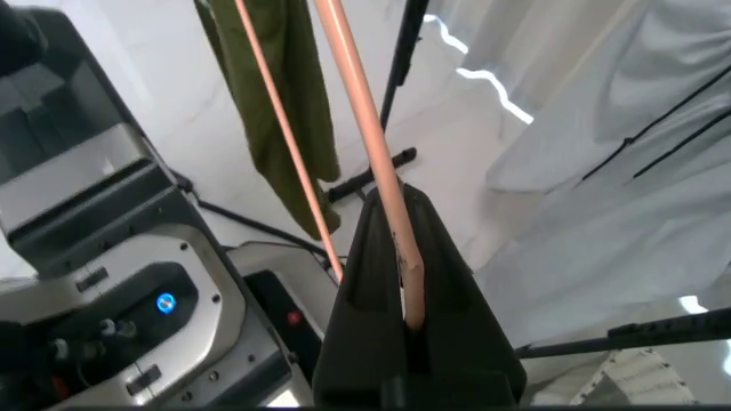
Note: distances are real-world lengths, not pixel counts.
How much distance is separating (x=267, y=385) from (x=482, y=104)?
1.435 meters

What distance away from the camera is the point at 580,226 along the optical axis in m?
0.517

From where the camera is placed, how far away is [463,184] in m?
1.341

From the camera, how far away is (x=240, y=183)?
4.032 feet

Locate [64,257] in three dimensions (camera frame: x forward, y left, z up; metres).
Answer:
(0.356, 0.290, -0.050)

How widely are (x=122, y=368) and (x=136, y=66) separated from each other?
1.393 m

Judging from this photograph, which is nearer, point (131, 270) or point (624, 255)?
point (131, 270)

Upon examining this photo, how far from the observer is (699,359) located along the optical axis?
1.159 metres

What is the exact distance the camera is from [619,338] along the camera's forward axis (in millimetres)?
678

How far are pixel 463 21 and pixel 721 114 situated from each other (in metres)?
1.349

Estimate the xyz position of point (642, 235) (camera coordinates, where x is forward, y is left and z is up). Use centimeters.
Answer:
(40.0, -30.7, -3.3)

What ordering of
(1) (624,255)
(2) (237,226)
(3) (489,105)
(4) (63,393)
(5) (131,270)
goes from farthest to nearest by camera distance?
(3) (489,105), (2) (237,226), (1) (624,255), (5) (131,270), (4) (63,393)

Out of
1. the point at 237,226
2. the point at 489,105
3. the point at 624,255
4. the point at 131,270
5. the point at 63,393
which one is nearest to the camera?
the point at 63,393

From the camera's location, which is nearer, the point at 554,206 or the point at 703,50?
the point at 703,50

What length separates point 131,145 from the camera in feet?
1.228

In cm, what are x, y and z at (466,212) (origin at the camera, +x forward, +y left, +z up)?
(129.1, -36.3, -2.5)

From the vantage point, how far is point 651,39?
1.503ft

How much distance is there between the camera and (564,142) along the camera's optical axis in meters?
0.639

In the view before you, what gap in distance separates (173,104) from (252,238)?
1.964 ft

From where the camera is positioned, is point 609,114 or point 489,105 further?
point 489,105

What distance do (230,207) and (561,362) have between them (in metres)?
1.025

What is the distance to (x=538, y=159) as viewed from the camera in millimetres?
700

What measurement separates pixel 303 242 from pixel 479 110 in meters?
0.891
